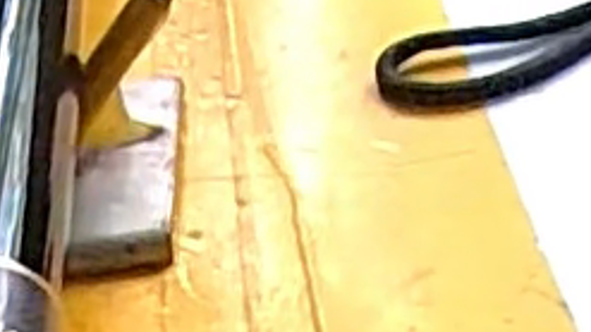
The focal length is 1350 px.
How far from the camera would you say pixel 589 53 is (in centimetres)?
27.6

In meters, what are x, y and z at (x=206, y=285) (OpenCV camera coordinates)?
(-0.015, 0.020, 0.234)

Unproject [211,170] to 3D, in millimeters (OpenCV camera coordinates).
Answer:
(-16, 1, 261)

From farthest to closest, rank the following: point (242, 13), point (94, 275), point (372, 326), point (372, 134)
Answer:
point (242, 13) > point (372, 134) > point (94, 275) > point (372, 326)

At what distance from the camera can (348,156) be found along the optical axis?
260 millimetres

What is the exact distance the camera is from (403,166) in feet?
0.83

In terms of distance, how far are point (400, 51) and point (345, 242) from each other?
0.192ft

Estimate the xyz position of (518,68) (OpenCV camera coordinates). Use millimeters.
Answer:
(46, -20, 277)

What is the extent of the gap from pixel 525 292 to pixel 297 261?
4.1cm

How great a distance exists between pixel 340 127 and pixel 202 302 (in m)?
0.05

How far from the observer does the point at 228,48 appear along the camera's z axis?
300 millimetres

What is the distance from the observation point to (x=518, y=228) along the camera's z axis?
23.1 cm

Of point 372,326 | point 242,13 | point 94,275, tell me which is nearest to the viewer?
point 372,326

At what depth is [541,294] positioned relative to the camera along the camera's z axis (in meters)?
0.22

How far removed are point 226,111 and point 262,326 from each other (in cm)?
6.6

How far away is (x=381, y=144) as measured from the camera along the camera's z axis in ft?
0.86

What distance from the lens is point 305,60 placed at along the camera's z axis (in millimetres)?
292

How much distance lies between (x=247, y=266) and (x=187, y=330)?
0.058 feet

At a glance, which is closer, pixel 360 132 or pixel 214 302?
pixel 214 302

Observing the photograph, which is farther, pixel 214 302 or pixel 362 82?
pixel 362 82

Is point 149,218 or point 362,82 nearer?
point 149,218

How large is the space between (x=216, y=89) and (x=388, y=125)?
40 millimetres

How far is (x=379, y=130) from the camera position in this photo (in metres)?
0.27
